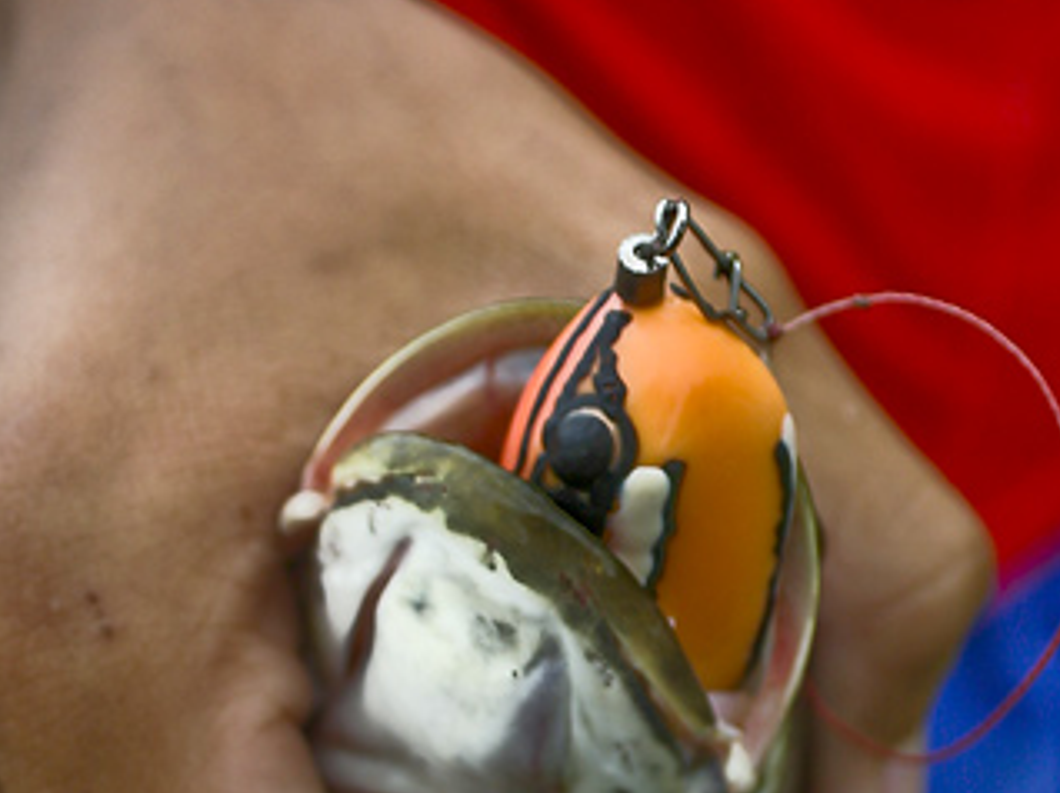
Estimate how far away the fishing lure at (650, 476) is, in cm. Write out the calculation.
Opposite edges: (524, 386), (761, 650)
Real size: about 4.1 cm
Apparent size = sqrt((761 - 524)^2 + (650 - 386)^2) = 355 px
Focal length: about 2310 px
Distance = focal length * real size / apparent size = 2310 * 4.1 / 355 = 26.7 cm
